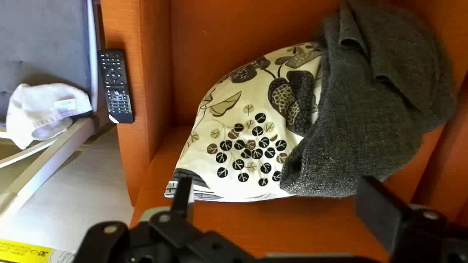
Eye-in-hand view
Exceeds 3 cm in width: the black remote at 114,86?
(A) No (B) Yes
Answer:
(B) Yes
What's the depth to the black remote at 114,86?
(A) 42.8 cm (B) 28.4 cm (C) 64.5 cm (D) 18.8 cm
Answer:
(C) 64.5 cm
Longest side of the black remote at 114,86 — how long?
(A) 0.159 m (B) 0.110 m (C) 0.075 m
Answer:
(A) 0.159 m
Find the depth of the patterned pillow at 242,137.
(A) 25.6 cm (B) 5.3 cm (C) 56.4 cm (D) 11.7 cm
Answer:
(C) 56.4 cm
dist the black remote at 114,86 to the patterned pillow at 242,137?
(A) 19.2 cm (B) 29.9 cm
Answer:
(B) 29.9 cm
